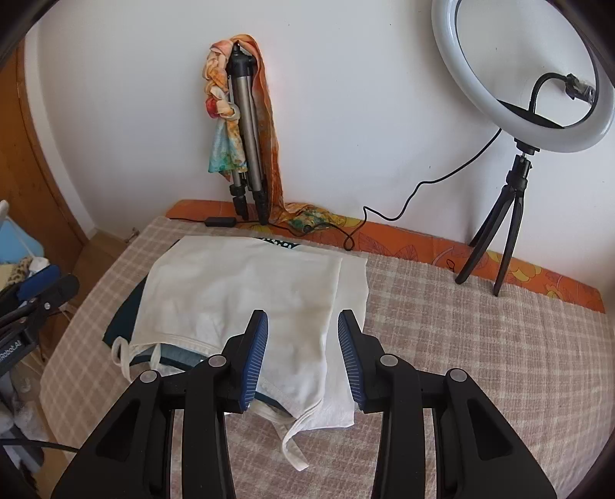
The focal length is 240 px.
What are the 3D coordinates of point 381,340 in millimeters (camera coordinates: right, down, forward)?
(90, 99, 252)

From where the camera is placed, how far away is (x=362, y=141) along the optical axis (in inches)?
12.15

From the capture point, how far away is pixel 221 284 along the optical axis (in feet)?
0.826

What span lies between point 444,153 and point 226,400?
1.183 ft

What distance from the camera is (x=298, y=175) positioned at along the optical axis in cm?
39.0

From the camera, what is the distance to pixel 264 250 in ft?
0.910

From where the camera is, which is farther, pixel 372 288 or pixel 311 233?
pixel 311 233

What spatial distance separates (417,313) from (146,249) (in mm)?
512

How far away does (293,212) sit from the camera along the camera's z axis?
0.421 meters

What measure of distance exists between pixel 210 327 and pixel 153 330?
0.073 meters

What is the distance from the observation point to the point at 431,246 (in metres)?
0.358

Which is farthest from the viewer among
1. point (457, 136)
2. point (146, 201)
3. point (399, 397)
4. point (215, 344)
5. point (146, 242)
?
point (146, 201)

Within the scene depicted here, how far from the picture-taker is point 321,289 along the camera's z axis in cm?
24.7

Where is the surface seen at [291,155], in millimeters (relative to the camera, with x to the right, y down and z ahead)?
(-20, -165, 365)

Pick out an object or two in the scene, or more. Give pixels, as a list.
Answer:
- ring light [519, 73]

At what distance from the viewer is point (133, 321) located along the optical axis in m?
0.226

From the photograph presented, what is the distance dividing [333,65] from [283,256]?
266 millimetres

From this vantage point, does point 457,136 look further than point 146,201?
No
